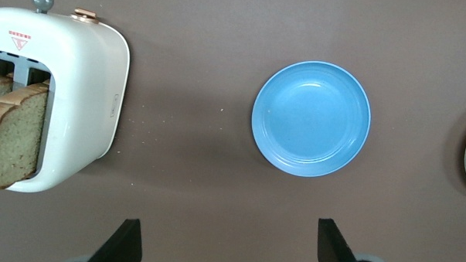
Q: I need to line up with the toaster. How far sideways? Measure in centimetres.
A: 19.4cm to the left
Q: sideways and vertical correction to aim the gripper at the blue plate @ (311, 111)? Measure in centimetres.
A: 11.7cm to the right, 3.1cm up
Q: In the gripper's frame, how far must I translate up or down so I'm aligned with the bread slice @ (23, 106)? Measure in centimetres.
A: 5.4cm up
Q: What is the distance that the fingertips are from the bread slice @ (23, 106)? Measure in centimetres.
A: 28.3cm
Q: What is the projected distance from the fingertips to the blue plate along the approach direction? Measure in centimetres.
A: 35.9cm
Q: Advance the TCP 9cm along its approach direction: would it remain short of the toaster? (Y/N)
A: Y
